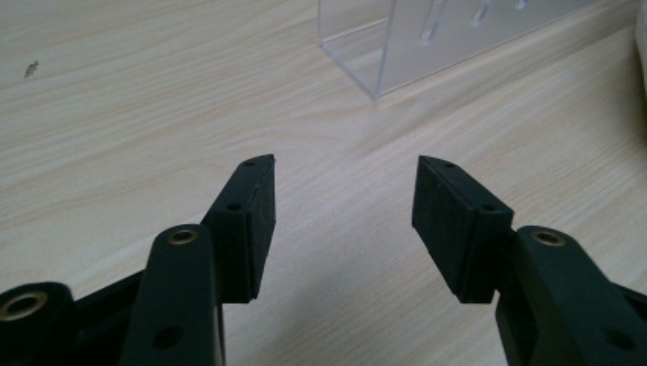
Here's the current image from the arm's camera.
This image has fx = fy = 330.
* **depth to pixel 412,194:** 16.0 cm
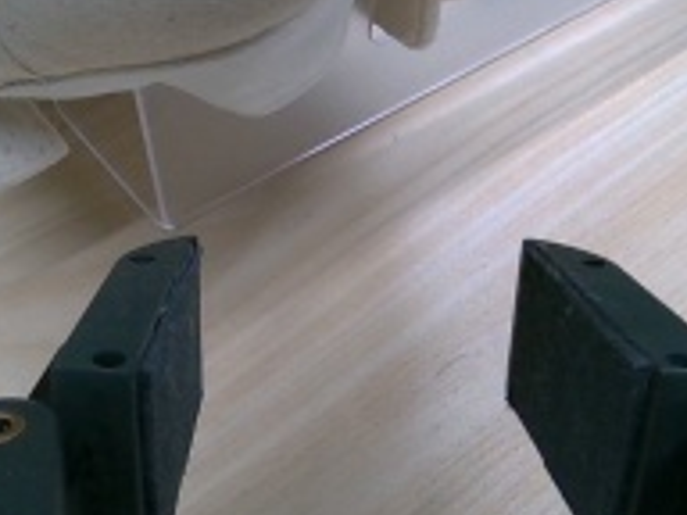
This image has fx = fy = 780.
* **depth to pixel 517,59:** 24.0 cm
